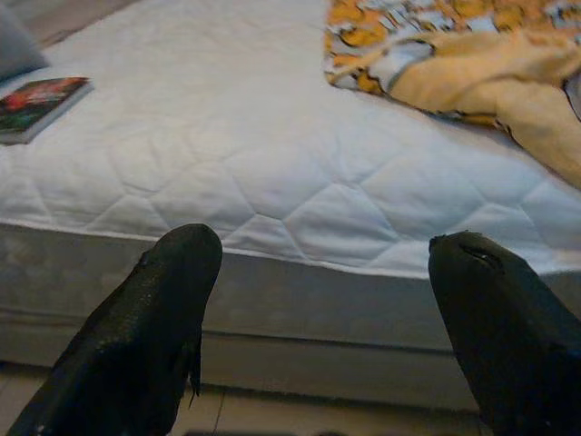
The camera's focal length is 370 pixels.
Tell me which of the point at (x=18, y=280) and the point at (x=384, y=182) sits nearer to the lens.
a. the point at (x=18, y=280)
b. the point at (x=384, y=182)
b
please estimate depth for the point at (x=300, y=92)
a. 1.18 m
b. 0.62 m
b
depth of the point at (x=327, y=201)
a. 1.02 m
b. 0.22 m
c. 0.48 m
c
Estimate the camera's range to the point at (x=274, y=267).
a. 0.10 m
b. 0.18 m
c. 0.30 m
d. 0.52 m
d
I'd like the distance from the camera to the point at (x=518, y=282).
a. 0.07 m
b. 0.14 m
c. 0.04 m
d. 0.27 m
a
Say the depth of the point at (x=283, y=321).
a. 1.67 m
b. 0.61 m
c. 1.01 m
b
